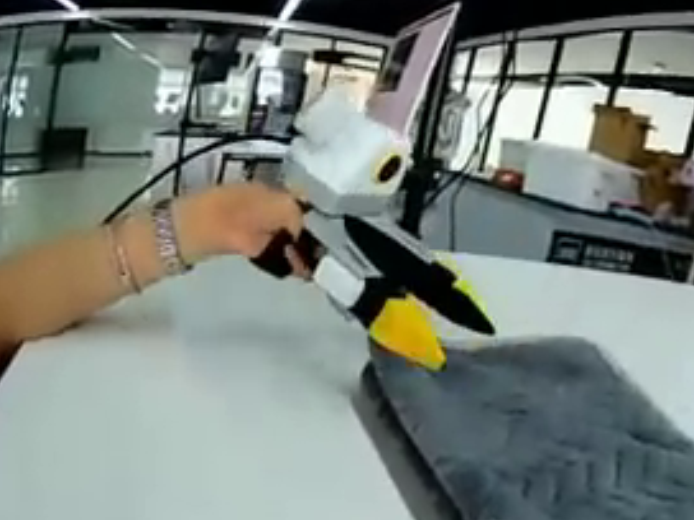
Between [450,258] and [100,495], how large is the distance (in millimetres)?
639

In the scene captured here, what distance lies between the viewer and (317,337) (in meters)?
0.43

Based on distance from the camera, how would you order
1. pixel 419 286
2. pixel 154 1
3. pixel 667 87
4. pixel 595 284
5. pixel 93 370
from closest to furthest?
pixel 93 370
pixel 419 286
pixel 595 284
pixel 667 87
pixel 154 1

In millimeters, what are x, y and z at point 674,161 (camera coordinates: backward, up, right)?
(-2331, 565, 1599)

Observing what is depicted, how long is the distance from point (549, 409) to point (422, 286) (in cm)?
15.2

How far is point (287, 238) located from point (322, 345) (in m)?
0.09

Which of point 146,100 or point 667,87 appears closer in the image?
point 667,87

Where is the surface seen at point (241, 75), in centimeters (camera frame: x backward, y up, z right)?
(-603.8, 217.0, -134.5)

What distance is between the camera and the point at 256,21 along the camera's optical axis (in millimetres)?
5956

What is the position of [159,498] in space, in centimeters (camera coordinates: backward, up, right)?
(-22.6, -10.4, -9.5)

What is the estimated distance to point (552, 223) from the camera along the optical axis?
6.911 ft

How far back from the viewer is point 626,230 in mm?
2160

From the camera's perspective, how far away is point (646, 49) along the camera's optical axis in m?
3.68

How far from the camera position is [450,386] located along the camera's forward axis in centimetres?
30.4

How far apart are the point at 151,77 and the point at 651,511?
21.520 ft

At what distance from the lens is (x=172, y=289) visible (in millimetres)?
505

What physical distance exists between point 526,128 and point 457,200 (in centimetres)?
284.0

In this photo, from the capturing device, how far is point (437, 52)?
2.369ft

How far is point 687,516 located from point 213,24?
6706 millimetres

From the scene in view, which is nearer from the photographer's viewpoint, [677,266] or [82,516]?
[82,516]

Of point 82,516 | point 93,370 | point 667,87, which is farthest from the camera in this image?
point 667,87

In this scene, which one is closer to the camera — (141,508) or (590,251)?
(141,508)

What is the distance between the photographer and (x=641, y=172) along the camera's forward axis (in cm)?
242.2
